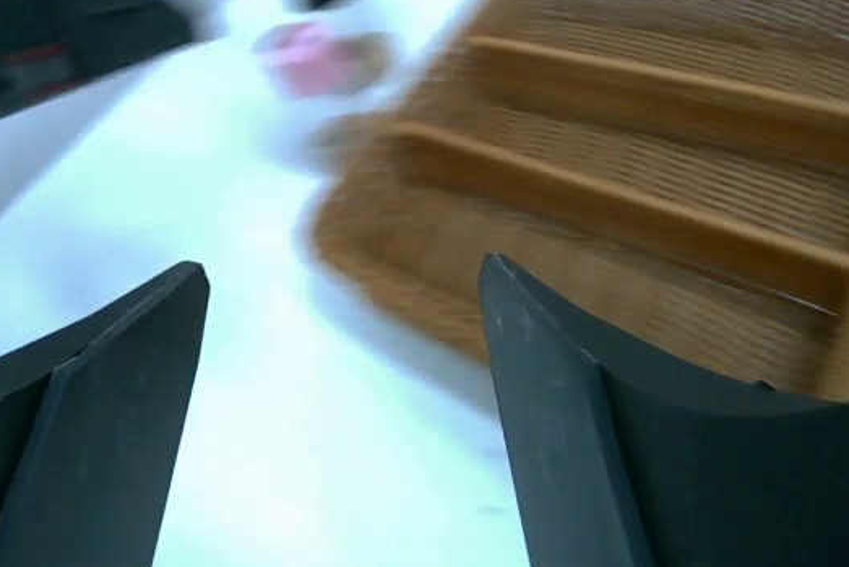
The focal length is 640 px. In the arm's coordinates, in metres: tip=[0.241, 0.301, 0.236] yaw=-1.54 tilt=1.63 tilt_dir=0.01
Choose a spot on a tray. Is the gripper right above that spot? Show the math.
Tray: at (646, 127)
Spot straight below the gripper: (517, 529)
Offset right in the image ≈ 0.120 m
Offset up in the image ≈ 0.207 m
Image right, in the arm's axes = (cos(yaw), sin(yaw)) = (cos(-1.54), sin(-1.54)) = (0.031, -1.000)
Image up, in the arm's axes = (-sin(yaw), cos(yaw)) = (1.000, 0.031)
Move = offset right × image right + offset up × image up = 0.120 × (0.031, -1.000) + 0.207 × (1.000, 0.031) = (0.211, -0.114) m
Target = tip + move = (0.241, 0.301) + (0.211, -0.114) = (0.452, 0.187) m
Distance to move = √(0.211² + (-0.114)²) = 0.240 m
Lined up (within 0.02 m)? 0.240 ≥ 0.02, so no
